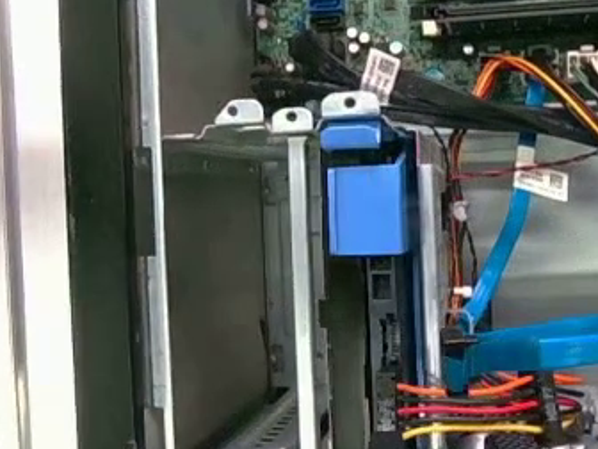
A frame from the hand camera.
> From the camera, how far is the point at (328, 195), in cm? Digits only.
21.3
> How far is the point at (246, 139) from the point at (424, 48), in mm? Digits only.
133
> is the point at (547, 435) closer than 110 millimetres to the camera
nope
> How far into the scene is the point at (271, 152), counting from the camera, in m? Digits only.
0.305
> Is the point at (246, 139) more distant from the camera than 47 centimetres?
nope
